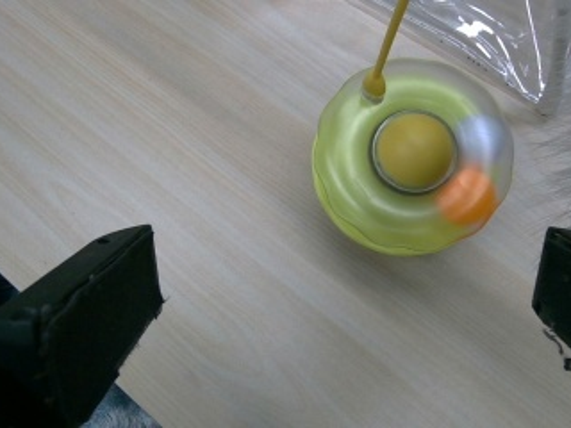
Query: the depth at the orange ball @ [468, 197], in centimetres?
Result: Approx. 15.2 centimetres
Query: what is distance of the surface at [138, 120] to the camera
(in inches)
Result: Approx. 9.8 inches
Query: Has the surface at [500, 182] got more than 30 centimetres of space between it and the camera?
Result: No
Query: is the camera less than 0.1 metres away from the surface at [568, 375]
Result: No
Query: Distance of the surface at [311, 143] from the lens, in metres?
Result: Approx. 0.225 metres
